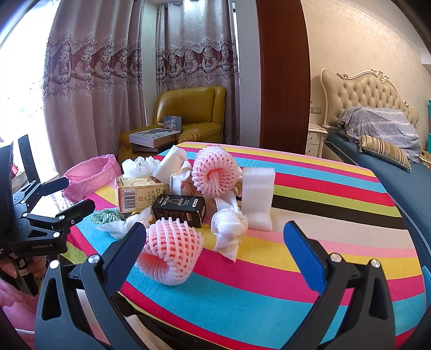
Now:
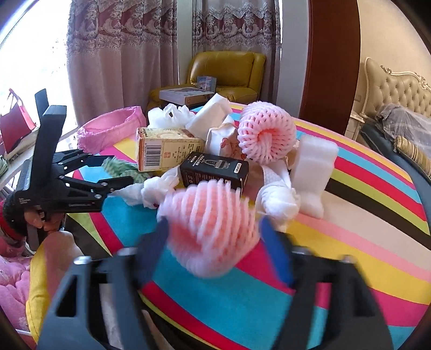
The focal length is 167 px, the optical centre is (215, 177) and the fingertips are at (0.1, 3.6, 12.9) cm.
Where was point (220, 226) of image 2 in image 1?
[177, 248]
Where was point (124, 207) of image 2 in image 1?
[112, 239]
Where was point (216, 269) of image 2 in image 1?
[180, 278]
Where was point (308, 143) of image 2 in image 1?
[247, 174]
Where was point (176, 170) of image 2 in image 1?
[149, 209]
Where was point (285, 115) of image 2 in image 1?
[226, 156]
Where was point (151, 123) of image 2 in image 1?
[125, 172]
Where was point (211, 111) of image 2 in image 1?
[171, 161]
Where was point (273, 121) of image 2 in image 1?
[216, 163]
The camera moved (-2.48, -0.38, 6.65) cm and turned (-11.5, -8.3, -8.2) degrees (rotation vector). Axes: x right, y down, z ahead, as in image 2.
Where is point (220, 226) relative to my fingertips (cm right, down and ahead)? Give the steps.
In image 1: (177, 248)
Lens distortion: too large to triangulate
Estimated depth ≈ 11.2 cm
Right of the camera = (x - centre x) × depth / focal length = (220 - 215) × 11.2 / 167 = 0.3 cm
Down from the camera = (y - centre y) × depth / focal length = (226 - 177) × 11.2 / 167 = 3.3 cm
Offset = (right, down, depth) - fingertips = (0.3, 3.3, 11.2) - (0.1, 3.6, 12.9) = (0.2, -0.3, -1.7) cm
Between the fingers? yes
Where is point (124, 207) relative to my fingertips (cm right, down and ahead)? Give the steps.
In image 1: (112, 239)
Lens distortion: too large to triangulate
Estimated depth ≈ 20.5 cm
Right of the camera ≈ -12.7 cm
Down from the camera ≈ 4.2 cm
Offset = (right, down, depth) - fingertips = (-12.7, 4.2, 20.5) - (0.1, 3.6, 12.9) = (-12.8, 0.6, 7.6) cm
Between the fingers? no
